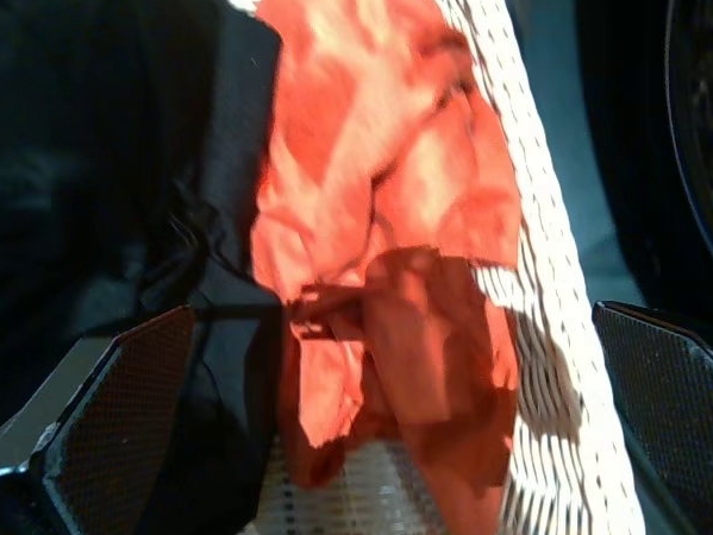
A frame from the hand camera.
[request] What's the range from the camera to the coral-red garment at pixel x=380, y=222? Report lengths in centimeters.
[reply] It's roughly 15.9 centimeters from the lens.
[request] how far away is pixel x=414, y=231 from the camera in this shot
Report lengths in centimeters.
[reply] Around 15.4 centimeters.
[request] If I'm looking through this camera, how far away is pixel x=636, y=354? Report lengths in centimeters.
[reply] Close to 8.8 centimeters.
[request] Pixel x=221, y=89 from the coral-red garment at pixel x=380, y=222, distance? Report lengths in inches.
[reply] roughly 3.0 inches
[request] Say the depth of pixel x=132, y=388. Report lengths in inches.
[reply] Maybe 3.2 inches.
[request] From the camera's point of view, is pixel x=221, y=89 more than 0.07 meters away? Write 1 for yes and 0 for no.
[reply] 1
